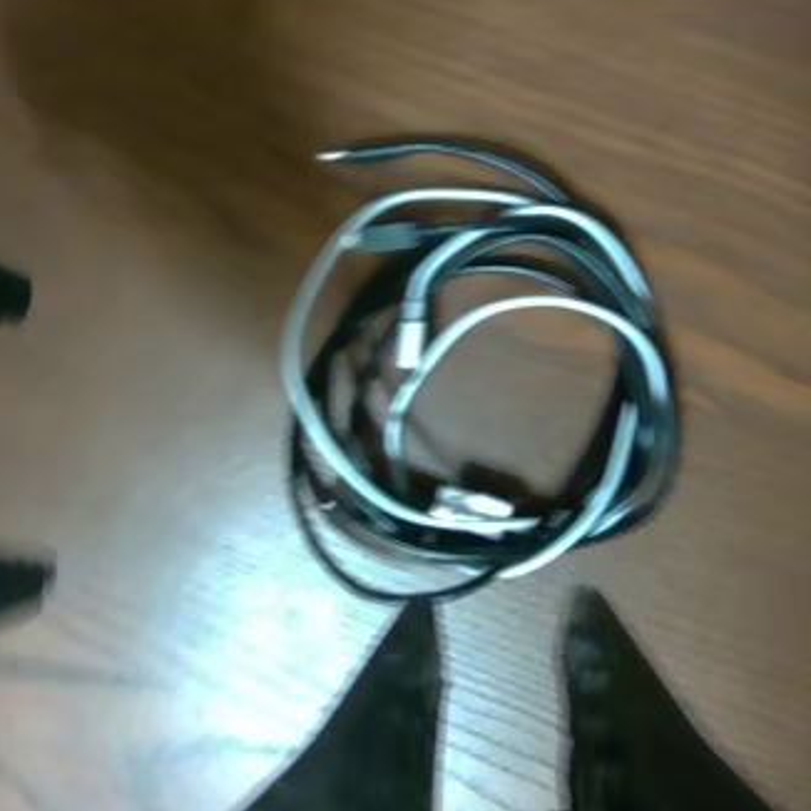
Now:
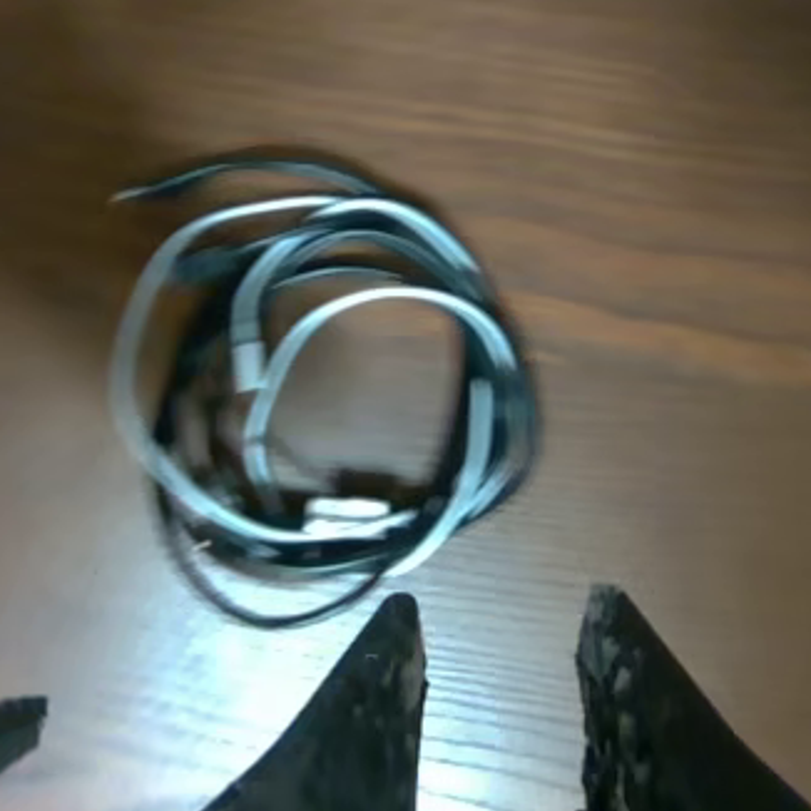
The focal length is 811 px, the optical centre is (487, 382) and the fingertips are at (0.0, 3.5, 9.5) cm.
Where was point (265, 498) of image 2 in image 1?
[394, 473]
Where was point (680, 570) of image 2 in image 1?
[785, 640]
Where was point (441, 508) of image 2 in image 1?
[565, 523]
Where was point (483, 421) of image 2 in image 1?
[624, 447]
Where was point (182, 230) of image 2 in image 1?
[377, 201]
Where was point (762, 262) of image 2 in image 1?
out of view
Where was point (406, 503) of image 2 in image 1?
[532, 511]
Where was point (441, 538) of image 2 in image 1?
[557, 553]
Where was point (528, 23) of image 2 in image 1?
[748, 62]
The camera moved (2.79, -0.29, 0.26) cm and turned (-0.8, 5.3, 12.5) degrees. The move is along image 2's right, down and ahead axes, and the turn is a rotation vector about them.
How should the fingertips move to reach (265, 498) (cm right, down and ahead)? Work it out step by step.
In image 1: (394, 473)
Lens distortion: small
Without the rotation = (394, 473) rotated by (0.8, -5.3, -12.5) degrees = (339, 489)
Parallax in x = 339 - 265 = 74 px
Pixels from centre = 339 - 487 = -148 px
Depth = (focal length * move right - pixels from centre * move ahead) / parallax = (811 * 2.79 - (-148) * 0.26) / 74 = (2262.69 - (-38.48)) / 74 = 2301.17 / 74 = 31.1 cm
Right of the camera = (x - centre x) * depth / focal length = (265 - 487) * 31.1 / 811 = -8.5 cm
Down from the camera = (y - centre y) * depth / focal length = (498 - 382) * 31.1 / 811 = 4.4 cm
From the fingertips = (right, down, depth) - fingertips = (-8.5, 4.4, 31.1) - (0.0, 3.5, 9.5) = (-8.5, 0.9, 21.6) cm
Would the fingertips close on that exact spot? no
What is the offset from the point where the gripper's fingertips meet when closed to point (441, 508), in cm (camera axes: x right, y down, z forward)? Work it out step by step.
In image 1: (565, 523)
Lens distortion: small
Without the rotation = (565, 523) rotated by (0.8, -5.3, -12.5) degrees = (517, 499)
Parallax in x = 517 - 441 = 76 px
Pixels from centre = 517 - 487 = 30 px
Depth = (focal length * move right - pixels from centre * move ahead) / parallax = (811 * 2.79 - 30 * 0.26) / 76 = (2262.69 - 7.8) / 76 = 2254.89 / 76 = 29.7 cm
Right of the camera = (x - centre x) * depth / focal length = (441 - 487) * 29.7 / 811 = -1.7 cm
Down from the camera = (y - centre y) * depth / focal length = (508 - 382) * 29.7 / 811 = 4.6 cm
From the fingertips = (right, down, depth) - fingertips = (-1.7, 4.6, 29.7) - (0.0, 3.5, 9.5) = (-1.7, 1.1, 20.2) cm
Would the fingertips close on that exact spot? no
